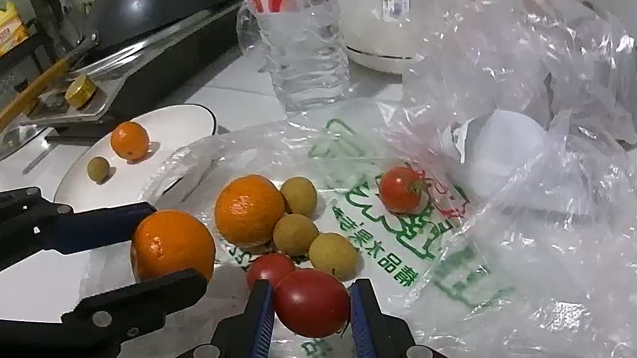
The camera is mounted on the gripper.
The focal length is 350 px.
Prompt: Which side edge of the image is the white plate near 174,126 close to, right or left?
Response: Left.

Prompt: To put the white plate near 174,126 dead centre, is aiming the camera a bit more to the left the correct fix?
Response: Yes.

